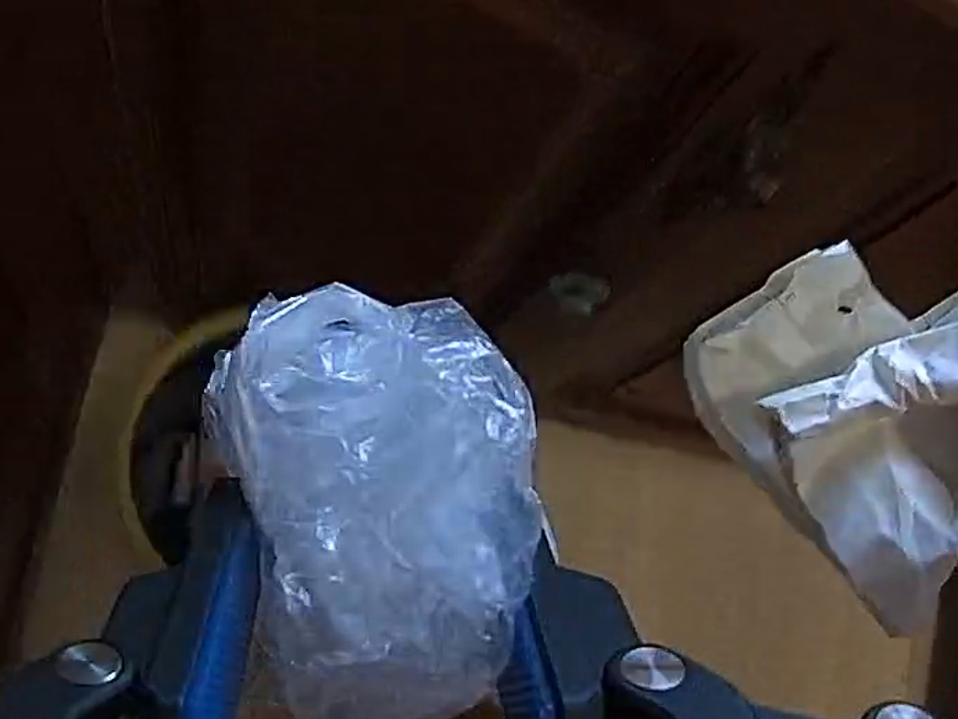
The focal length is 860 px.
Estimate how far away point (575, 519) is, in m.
0.857
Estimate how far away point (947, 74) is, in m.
0.255
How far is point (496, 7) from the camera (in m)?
0.307
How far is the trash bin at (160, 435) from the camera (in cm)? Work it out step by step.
Physical size ≈ 17.4 cm
Opposite edges: (144, 535), (203, 320)
Apparent size = √((203 - 144)² + (535 - 320)²) = 223 px
Depth = focal length · physical size / apparent size = 860 · 17.4 / 223 = 67.1 cm
